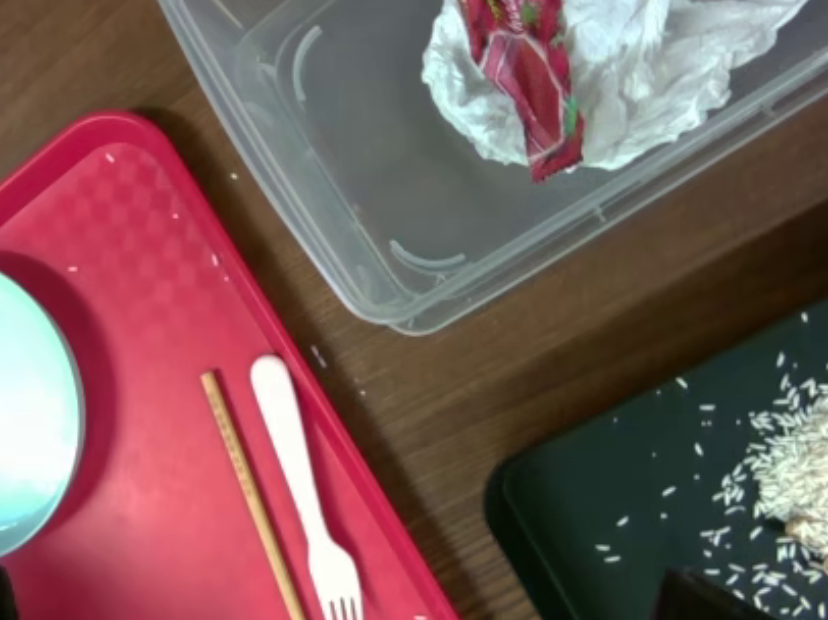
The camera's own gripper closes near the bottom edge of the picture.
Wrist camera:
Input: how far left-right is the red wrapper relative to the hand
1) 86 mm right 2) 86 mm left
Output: 1
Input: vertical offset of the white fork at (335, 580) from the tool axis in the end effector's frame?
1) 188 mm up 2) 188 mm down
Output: 2
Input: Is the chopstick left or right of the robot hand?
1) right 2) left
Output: 2
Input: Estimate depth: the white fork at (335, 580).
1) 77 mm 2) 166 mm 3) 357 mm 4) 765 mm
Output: 3
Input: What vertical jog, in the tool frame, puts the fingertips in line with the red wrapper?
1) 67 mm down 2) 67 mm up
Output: 2
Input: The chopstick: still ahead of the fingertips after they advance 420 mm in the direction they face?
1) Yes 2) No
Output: 2
